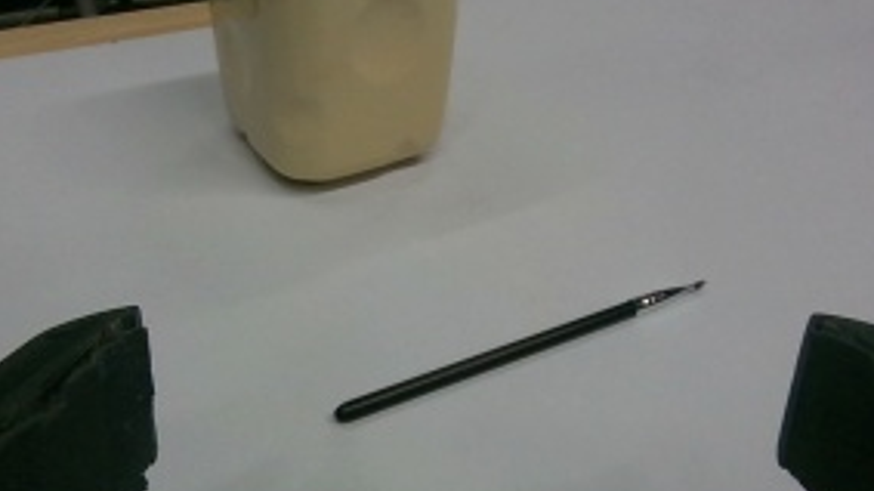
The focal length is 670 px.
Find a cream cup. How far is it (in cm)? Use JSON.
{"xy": [335, 54], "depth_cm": 24.2}
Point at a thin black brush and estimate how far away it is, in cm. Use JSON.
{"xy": [517, 353], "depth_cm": 22.3}
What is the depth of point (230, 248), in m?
0.254
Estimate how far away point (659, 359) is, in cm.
22.9
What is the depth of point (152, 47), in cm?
37.7
